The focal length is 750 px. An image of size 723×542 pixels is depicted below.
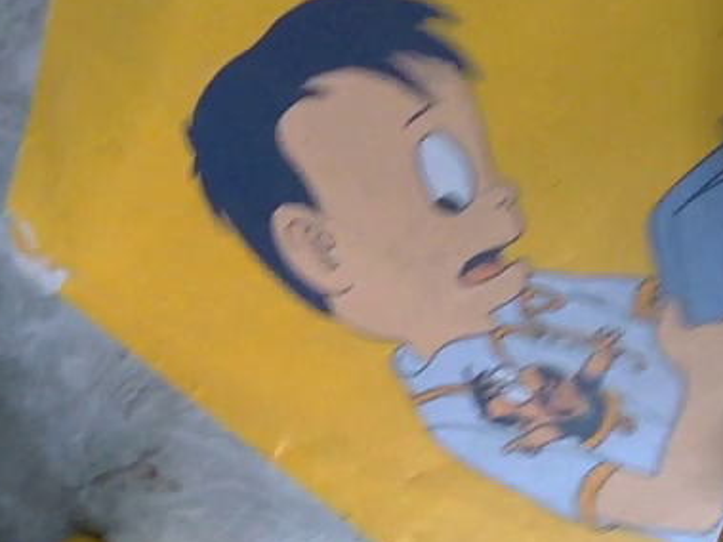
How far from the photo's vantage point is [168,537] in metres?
0.201

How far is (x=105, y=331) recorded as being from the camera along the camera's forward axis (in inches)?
6.52

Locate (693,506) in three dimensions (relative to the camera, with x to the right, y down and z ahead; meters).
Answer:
(0.051, 0.036, 0.115)

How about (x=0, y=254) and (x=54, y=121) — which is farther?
(x=0, y=254)

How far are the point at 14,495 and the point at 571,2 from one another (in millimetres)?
219

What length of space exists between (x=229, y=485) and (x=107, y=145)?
88mm

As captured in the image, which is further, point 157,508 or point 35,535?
point 35,535

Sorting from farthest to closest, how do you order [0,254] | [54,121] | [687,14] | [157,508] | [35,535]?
[35,535]
[157,508]
[0,254]
[54,121]
[687,14]

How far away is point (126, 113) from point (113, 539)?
14.3 cm

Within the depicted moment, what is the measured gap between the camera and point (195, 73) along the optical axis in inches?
4.54

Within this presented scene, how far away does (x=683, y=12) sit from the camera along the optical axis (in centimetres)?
8.4

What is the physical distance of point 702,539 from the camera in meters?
0.117

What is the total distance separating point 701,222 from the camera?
0.095 meters

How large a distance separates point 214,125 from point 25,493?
16.2 centimetres

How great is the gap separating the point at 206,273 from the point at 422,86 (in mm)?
56

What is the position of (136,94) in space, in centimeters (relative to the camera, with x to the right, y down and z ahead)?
(-3.7, -2.9, 12.2)

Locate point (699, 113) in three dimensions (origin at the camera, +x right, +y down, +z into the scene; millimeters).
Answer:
(40, -19, 89)

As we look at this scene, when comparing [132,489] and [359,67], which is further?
[132,489]

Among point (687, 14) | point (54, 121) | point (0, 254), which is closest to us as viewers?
point (687, 14)

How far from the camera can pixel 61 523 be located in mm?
225

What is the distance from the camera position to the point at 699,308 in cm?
9.9

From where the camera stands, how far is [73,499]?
0.698 feet

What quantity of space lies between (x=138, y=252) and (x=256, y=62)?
0.048 metres
